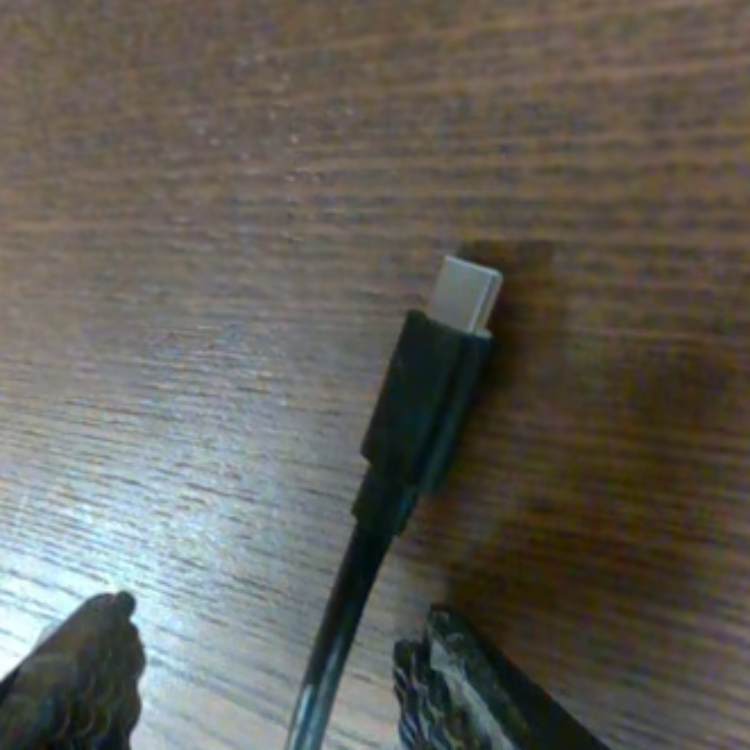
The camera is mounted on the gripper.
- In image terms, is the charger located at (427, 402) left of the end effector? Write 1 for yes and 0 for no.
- 0
